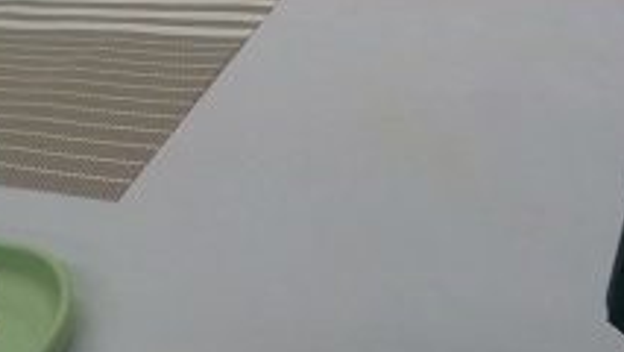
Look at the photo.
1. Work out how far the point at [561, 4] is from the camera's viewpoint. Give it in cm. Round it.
37 cm
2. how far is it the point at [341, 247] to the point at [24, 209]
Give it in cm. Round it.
13 cm
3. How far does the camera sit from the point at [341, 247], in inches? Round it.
9 in
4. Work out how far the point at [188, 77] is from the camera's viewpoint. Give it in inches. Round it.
13 in
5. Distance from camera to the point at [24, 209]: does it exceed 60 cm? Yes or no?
no
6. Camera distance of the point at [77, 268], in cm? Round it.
22 cm
